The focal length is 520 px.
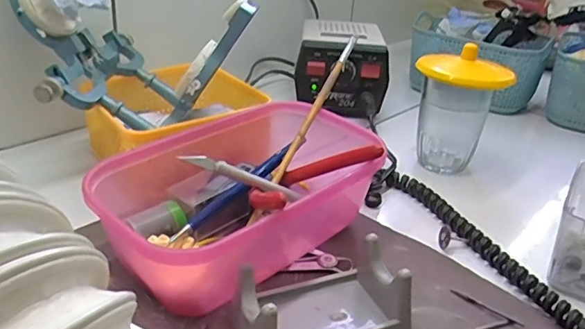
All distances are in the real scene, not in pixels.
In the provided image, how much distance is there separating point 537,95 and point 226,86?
500 millimetres

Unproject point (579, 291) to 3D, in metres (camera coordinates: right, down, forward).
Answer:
(0.190, 0.084, 0.346)

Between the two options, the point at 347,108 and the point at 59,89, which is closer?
the point at 59,89

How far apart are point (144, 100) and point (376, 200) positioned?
0.229 m

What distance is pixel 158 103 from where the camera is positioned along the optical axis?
481 mm

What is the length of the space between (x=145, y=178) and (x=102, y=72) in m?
0.109

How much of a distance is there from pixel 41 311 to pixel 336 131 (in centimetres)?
33.8

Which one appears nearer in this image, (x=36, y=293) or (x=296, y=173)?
(x=36, y=293)

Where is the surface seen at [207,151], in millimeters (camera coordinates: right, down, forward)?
(-68, -10, 420)

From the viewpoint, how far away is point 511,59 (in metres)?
0.599

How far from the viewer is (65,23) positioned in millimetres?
419

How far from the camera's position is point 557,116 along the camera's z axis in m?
0.617

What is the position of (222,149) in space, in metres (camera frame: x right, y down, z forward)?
(-0.056, -0.012, 0.422)

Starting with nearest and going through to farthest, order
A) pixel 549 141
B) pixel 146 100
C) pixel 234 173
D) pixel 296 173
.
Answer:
pixel 234 173 → pixel 296 173 → pixel 146 100 → pixel 549 141

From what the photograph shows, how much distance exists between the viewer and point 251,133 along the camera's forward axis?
16.71 inches

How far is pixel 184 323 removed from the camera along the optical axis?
0.298 m

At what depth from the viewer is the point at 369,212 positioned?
1.430ft

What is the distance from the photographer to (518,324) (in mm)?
316

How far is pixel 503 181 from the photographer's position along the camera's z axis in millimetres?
698

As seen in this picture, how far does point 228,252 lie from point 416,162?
28.8 centimetres

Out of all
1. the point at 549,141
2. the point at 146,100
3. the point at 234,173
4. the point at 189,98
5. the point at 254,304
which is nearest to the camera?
the point at 254,304

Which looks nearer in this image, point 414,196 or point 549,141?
point 414,196

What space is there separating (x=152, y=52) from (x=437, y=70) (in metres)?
0.385
